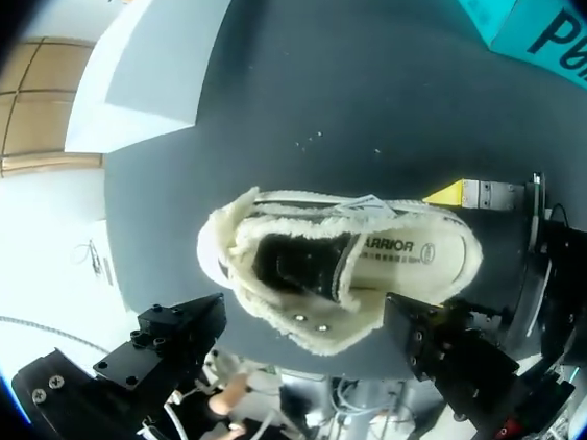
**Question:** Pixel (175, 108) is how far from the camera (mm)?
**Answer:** 225 mm

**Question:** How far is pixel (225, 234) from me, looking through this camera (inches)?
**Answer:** 6.2 in

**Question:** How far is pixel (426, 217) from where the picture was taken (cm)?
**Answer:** 13.5 cm

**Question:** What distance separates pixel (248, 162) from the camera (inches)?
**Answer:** 9.3 in

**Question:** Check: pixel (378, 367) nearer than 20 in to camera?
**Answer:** yes

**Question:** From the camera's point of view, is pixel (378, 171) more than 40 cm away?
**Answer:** no

